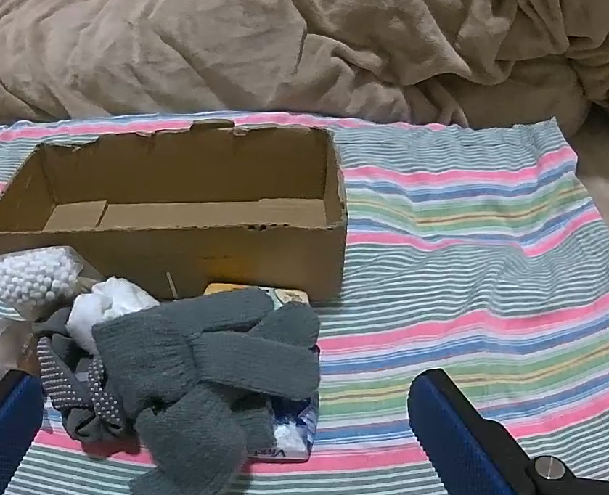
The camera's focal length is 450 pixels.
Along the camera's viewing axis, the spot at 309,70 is 0.434 m out.
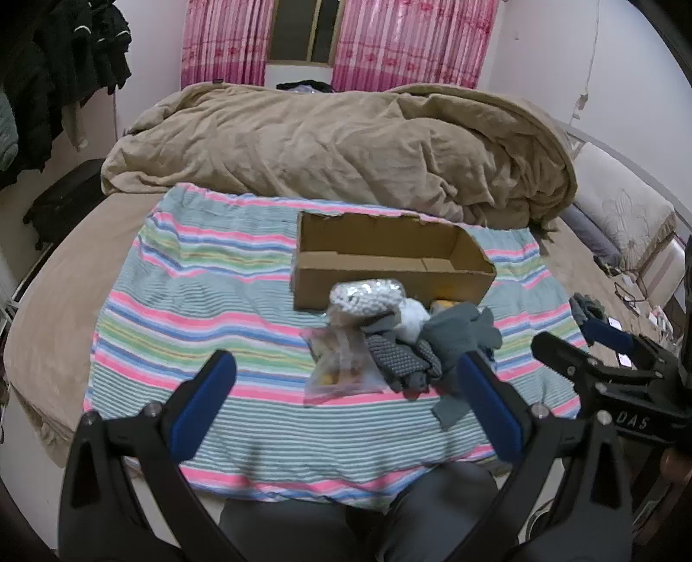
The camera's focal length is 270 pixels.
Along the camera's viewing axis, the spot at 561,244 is 0.727 m out.
